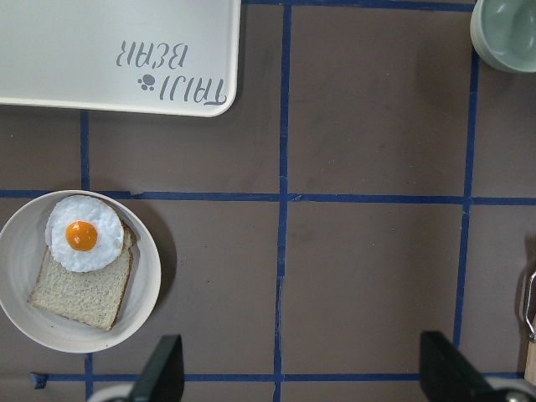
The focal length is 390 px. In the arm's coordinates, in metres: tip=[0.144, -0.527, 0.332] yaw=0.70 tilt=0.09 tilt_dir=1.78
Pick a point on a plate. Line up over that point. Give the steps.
Plate: pixel (146, 285)
Where the gripper would land: (269, 238)
Offset right in the picture ≈ -0.154 m
Offset up in the picture ≈ -0.054 m
Picture right, in the arm's axes = (cos(yaw), sin(yaw)) = (cos(0.70), sin(0.70)) = (0.765, 0.644)
Picture up, in the arm's axes = (-sin(yaw), cos(yaw)) = (-0.644, 0.765)
Move = offset right × picture right + offset up × picture up = -0.154 × (0.765, 0.644) + (-0.054) × (-0.644, 0.765) = (-0.083, -0.140) m
Target = tip + move = (0.144, -0.527) + (-0.083, -0.140) = (0.061, -0.667) m
Length of the move = √((-0.083)² + (-0.140)²) = 0.163 m
Lined up before the move (within 0.02 m)? 0.163 ≥ 0.02, so no
